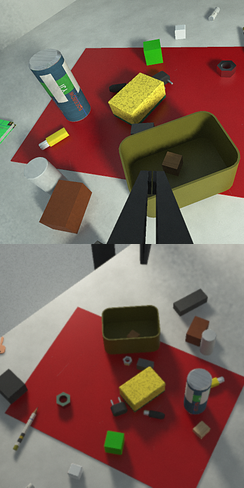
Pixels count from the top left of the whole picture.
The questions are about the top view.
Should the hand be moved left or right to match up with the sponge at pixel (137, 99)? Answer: left
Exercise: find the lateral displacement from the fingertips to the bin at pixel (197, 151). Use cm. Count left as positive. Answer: -6.8
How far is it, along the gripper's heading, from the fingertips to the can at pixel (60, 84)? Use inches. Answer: 9.3
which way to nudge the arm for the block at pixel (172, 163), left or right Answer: right
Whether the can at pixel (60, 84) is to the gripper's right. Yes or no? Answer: no
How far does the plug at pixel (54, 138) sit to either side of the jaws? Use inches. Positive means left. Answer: 7.1
